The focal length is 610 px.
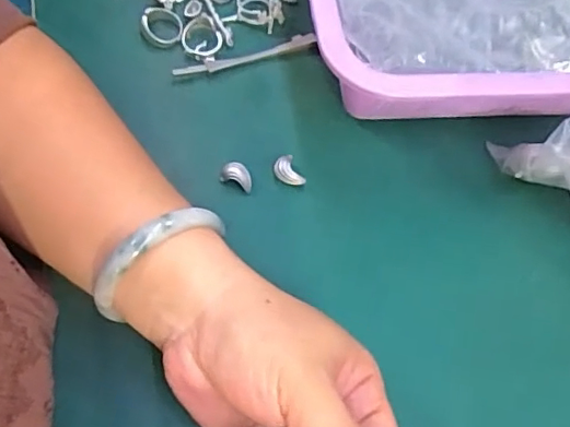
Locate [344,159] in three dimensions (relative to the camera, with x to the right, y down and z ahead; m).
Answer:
(0.035, -0.033, 0.370)

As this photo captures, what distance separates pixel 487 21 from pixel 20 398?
31.9cm

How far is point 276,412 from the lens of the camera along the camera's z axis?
229 millimetres

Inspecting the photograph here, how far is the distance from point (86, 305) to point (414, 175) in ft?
0.669

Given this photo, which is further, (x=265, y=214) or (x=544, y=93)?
(x=265, y=214)

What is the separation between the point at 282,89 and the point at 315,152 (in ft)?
0.160

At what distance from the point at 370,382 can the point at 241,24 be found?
0.802 feet

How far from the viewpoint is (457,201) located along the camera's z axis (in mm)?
375

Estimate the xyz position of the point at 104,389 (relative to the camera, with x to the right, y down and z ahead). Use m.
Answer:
(-0.090, 0.088, 0.303)

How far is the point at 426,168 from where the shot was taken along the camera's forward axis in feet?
1.238

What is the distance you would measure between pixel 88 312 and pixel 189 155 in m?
0.108

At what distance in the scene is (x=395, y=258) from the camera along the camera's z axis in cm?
35.6

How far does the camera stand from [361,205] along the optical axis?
0.363 m

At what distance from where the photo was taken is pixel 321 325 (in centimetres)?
24.7

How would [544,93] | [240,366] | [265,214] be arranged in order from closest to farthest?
[240,366], [544,93], [265,214]

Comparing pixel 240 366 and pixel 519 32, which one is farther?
pixel 519 32

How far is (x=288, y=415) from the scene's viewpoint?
226mm

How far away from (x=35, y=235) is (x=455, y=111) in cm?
24.7

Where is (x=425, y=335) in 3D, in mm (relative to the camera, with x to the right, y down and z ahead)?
(76, 67, 345)

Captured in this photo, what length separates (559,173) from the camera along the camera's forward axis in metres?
0.360

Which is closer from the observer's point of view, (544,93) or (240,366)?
(240,366)

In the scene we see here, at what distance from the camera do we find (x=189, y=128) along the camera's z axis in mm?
363

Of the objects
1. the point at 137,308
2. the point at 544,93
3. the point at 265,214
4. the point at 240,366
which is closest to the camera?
the point at 240,366
